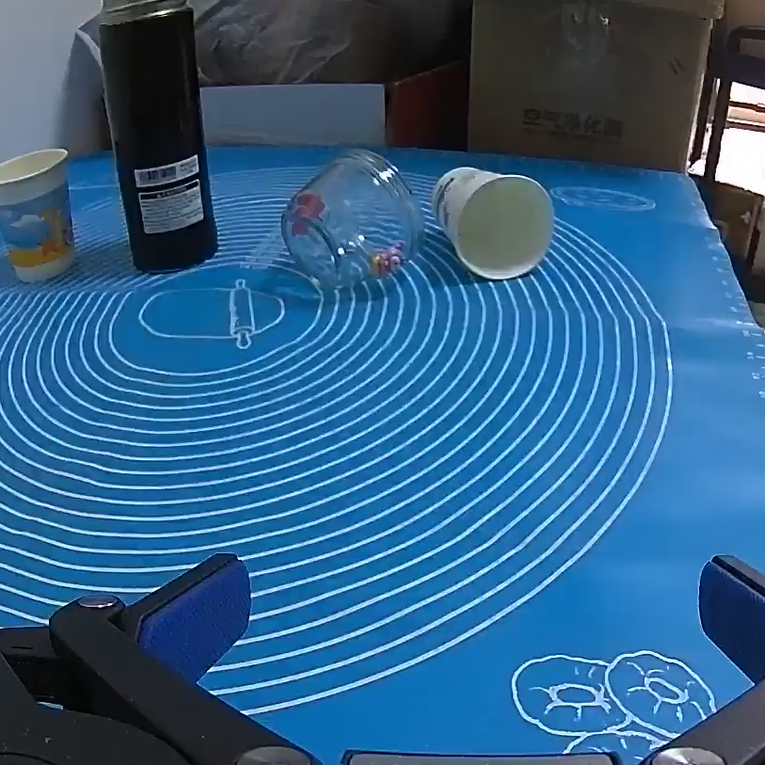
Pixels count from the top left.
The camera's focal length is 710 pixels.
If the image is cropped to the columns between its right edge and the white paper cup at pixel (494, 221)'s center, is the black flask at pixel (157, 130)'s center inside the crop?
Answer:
no
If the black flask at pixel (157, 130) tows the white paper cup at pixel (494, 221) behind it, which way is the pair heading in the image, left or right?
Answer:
left
